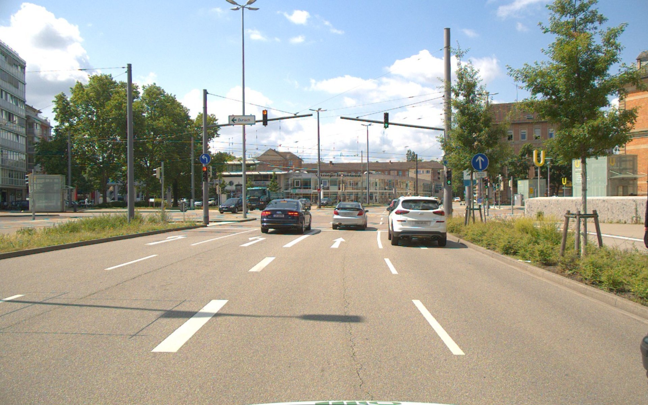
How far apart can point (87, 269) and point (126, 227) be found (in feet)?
37.0

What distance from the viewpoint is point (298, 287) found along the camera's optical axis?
9.65 metres

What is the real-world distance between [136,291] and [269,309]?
100 inches

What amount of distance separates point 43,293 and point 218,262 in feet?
15.6

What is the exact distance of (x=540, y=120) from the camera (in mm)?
12377

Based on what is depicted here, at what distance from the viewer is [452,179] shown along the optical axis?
3101 centimetres

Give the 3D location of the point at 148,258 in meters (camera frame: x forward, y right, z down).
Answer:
(13.41, -4.46, 1.39)

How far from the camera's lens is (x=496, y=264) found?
13.5m

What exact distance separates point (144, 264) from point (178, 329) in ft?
20.4

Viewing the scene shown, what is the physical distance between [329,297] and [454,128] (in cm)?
1655

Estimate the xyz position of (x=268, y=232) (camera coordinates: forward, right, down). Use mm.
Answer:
(24669, -2754, 1426)

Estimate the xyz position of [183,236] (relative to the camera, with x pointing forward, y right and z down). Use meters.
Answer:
(21.10, -5.67, 1.39)

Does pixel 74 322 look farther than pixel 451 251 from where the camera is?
No

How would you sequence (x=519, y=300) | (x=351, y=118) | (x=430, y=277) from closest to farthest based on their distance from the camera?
(x=519, y=300)
(x=430, y=277)
(x=351, y=118)

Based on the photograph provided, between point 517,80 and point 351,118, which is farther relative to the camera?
point 351,118

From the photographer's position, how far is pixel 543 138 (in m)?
11.8

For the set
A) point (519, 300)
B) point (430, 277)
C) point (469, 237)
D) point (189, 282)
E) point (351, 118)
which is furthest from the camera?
point (351, 118)

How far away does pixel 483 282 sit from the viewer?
1045 cm

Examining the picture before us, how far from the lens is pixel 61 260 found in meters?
12.9

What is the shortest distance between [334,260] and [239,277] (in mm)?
3824

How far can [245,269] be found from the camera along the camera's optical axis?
11.8 m

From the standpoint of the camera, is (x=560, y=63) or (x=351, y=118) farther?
(x=351, y=118)

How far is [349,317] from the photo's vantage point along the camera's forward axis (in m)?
7.25
